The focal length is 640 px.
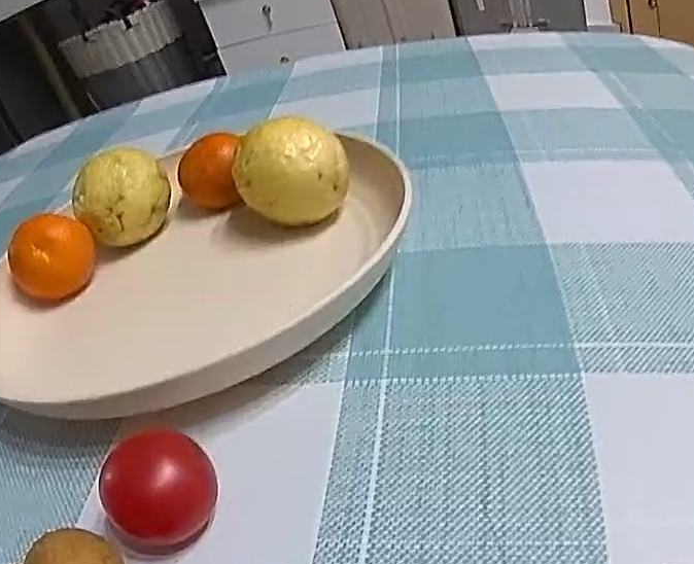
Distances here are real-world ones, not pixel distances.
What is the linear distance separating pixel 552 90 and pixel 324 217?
225 millimetres

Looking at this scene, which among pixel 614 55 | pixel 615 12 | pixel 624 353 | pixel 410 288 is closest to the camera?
pixel 624 353

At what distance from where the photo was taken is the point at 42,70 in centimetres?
216.9

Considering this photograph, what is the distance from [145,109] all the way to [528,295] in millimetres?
464

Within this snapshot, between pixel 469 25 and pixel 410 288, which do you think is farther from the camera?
pixel 469 25

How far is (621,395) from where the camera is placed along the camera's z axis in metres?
0.18

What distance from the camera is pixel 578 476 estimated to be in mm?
160

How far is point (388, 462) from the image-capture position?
175mm

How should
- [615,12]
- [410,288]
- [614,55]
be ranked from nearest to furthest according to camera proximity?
[410,288] < [614,55] < [615,12]

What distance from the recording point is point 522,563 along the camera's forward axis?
0.14m

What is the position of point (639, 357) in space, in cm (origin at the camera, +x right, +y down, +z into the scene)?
(9.7, 1.8, 19.3)

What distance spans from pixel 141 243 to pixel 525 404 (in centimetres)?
21.5

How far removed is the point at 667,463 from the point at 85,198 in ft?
0.89

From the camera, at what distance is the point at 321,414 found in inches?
7.73

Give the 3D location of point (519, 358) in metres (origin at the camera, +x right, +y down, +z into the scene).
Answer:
(0.057, 0.022, 0.202)

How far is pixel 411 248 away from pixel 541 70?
26.4 centimetres

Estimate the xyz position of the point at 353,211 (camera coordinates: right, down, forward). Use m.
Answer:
(0.004, -0.032, 0.288)

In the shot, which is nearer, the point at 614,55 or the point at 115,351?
the point at 115,351

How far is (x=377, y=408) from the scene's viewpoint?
19.4 cm

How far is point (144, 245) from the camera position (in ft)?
1.03

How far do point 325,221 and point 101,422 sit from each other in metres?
0.14

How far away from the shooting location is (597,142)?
329mm

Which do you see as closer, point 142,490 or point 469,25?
point 142,490
